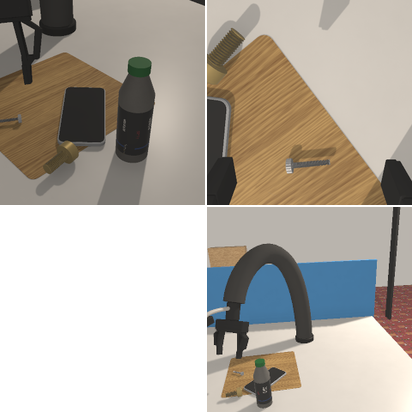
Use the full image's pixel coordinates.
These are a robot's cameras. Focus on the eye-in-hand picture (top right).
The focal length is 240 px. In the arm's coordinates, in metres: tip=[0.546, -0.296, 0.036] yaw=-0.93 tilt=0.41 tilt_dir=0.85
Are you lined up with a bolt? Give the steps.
Bolt: at (303, 164)
Where the gripper would land: (317, 137)
Error right in the image ≈ -0.012 m
Error up in the image ≈ -0.025 m
Image right, in the arm's axes = (cos(yaw), sin(yaw)) = (cos(-0.93), sin(-0.93)) = (0.598, -0.802)
Image up, in the arm's axes = (-sin(yaw), cos(yaw)) = (0.802, 0.598)
Move = error right · image right + error up · image up = -0.012 · (0.598, -0.802) + (-0.025) · (0.802, 0.598) = (-0.027, -0.005) m
New position = tip + move = (0.546, -0.296) + (-0.027, -0.005) = (0.519, -0.301) m
Distance to move = √((-0.027)² + (-0.005)²) = 0.027 m
Lined up (within 0.02 m)? 0.027 ≥ 0.02, so no
